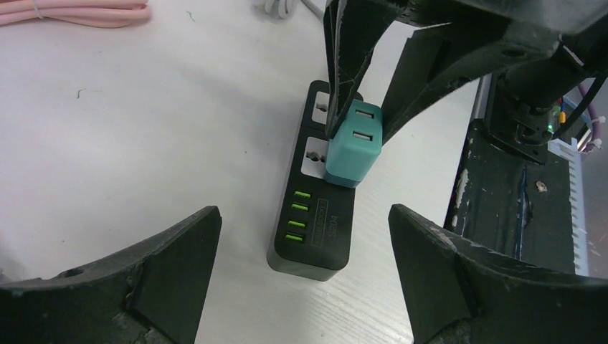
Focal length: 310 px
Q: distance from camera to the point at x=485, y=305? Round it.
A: 7 centimeters from the camera.
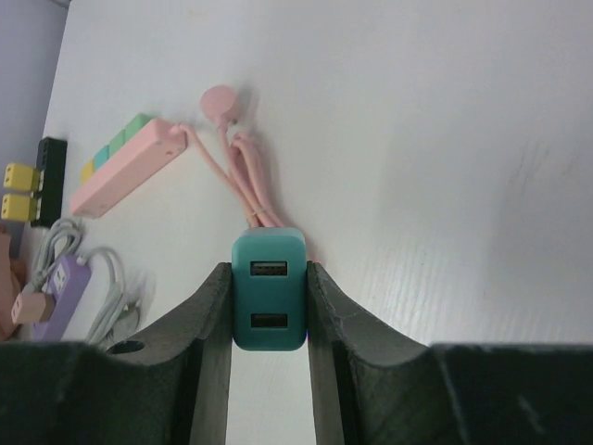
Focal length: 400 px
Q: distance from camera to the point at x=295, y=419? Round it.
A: 32 centimeters from the camera.
